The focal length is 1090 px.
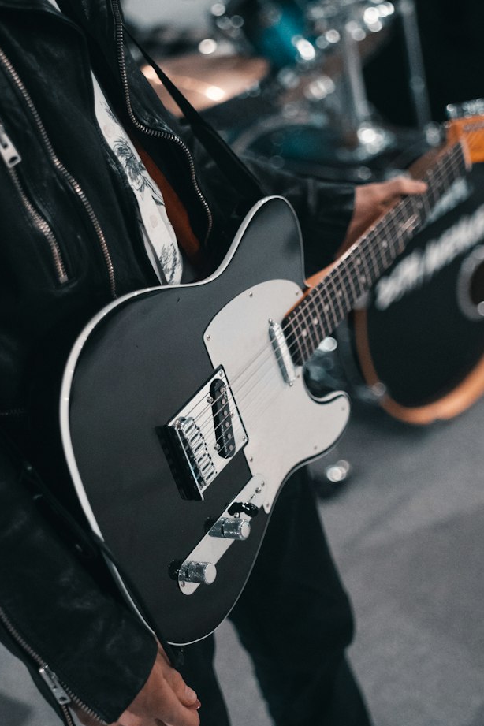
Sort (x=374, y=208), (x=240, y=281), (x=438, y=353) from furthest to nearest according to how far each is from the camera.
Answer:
(x=438, y=353) → (x=374, y=208) → (x=240, y=281)

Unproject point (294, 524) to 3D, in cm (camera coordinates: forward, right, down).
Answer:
(123, 6, 18)

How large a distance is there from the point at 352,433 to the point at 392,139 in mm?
719

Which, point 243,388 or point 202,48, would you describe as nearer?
point 243,388

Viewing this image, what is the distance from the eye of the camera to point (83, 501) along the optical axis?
0.93m

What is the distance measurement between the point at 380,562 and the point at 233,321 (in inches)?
44.5

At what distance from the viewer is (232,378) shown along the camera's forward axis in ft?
3.65

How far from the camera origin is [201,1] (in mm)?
4055

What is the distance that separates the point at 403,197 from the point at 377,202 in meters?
0.06

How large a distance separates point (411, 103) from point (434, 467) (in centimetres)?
182

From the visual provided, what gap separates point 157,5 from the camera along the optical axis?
3908mm

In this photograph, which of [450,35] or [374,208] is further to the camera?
[450,35]

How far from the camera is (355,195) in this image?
54.3 inches

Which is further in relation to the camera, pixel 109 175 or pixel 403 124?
pixel 403 124

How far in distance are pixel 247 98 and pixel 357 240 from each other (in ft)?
3.80

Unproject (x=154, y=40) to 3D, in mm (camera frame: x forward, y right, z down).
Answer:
(3180, -256, -947)

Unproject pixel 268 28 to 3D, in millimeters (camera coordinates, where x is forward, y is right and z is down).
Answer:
(2724, 67, -845)

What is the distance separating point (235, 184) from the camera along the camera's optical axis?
3.96 ft

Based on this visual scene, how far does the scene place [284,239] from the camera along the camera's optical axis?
1.21 meters

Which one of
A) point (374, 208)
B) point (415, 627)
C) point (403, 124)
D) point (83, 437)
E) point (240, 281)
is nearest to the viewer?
point (83, 437)

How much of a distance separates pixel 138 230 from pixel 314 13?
5.84 feet

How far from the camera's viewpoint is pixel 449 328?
2.44m

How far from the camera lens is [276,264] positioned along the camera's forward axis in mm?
1193
